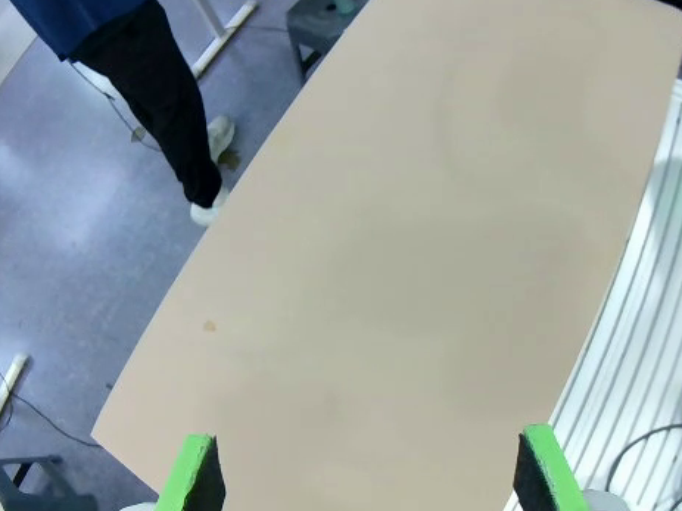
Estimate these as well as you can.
Quick one: depth of the bare beige table seen at 416,273? (in centimetres) A rough figure will do.
=> 75
What is the distance between the camera and the point at 117,405? (in centimetres) A rough figure will do.
=> 79
Let me know the depth of the point at 320,231. (in centimetres) A rough figure will do.
=> 81
Is it the case that the point at 84,329 lies farther from the camera than the point at 394,298?
=> yep
Depth reading at the point at 282,309? (in centimetres) A rough figure will do.
=> 78
